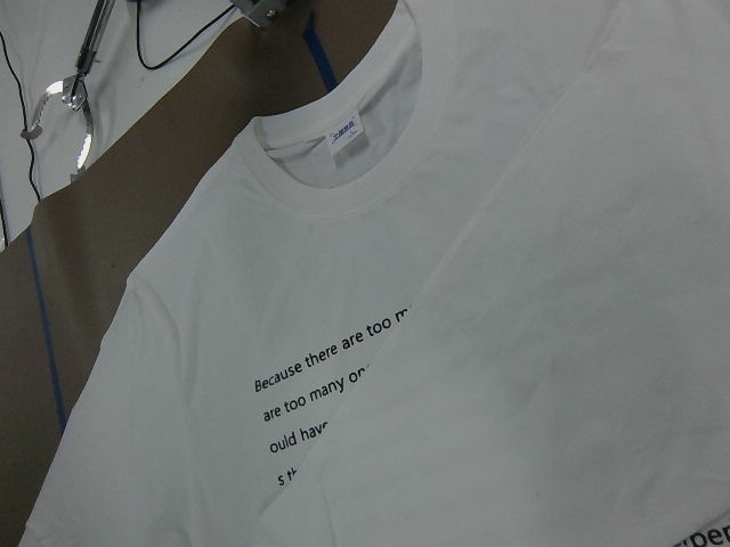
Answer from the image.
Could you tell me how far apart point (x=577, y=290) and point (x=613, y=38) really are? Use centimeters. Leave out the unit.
14.1

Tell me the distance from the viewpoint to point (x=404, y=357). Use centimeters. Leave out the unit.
33.6

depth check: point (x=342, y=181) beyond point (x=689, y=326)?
Yes

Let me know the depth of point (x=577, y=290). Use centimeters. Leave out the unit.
28.6

